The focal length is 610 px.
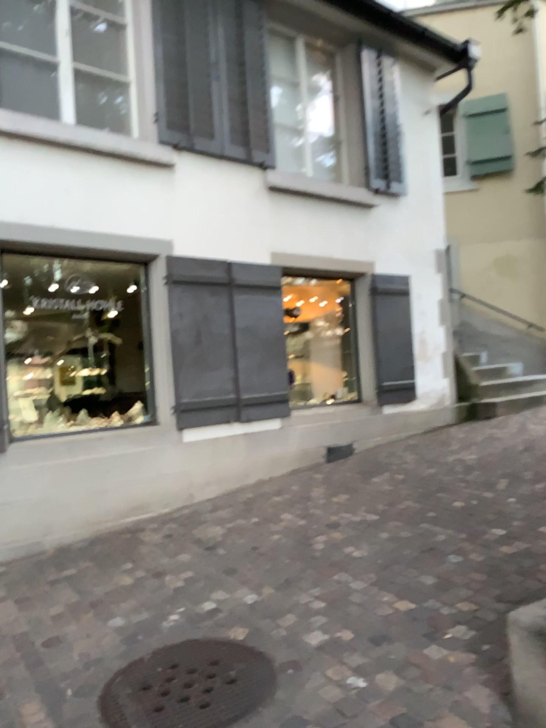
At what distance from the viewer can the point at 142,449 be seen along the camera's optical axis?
4742 mm

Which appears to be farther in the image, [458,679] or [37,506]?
[37,506]

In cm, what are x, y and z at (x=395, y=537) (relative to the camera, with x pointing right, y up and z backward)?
(78, -115, -383)

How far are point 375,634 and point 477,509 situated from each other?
171cm

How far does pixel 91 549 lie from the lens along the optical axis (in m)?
4.11

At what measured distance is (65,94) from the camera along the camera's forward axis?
14.2ft

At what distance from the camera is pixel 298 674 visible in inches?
95.0

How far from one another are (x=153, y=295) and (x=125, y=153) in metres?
1.10

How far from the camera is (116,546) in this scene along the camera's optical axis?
413 cm

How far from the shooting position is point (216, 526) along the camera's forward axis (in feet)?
14.3

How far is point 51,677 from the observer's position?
2.53 metres

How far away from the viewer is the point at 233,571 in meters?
3.55

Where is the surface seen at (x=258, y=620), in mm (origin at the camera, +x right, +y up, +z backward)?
(-63, -1284, -2945)

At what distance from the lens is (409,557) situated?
3.51 m

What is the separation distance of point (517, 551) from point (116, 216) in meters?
3.62

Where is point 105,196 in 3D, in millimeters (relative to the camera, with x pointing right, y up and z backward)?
(-1277, 1226, -4641)

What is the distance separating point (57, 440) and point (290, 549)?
182 cm

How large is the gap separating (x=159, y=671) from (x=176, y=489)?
7.79 ft

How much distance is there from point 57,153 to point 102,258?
0.83 metres
